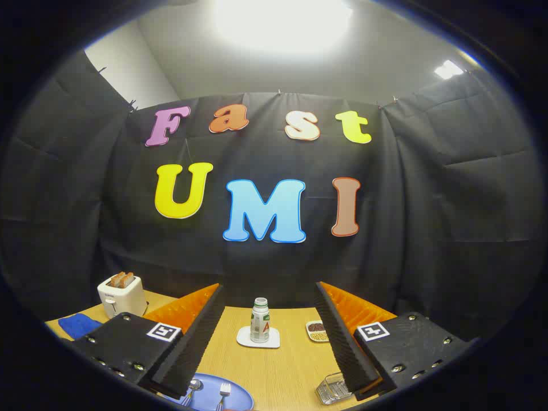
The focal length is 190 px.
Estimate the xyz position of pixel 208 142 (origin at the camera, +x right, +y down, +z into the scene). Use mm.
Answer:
(-228, -256, 596)

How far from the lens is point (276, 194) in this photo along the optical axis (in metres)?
0.573

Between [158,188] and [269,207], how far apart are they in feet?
1.294

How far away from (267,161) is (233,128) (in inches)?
7.66

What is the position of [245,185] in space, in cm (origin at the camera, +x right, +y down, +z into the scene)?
(-8.9, -7.1, 57.4)

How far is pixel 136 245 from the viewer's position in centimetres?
53.3

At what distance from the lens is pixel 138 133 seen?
0.592 metres

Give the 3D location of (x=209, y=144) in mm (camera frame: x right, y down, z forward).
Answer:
(-224, -245, 595)

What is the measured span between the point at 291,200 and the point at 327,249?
0.704ft

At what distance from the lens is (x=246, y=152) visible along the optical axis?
1.942ft

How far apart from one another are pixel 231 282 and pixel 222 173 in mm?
402

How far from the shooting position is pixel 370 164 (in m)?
0.592

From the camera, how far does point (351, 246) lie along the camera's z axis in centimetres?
56.5

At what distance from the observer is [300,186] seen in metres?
0.578

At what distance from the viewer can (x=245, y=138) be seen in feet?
1.965

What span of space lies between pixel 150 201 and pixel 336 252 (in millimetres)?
667

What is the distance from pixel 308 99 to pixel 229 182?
1.628 feet

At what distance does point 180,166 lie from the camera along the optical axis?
581 mm
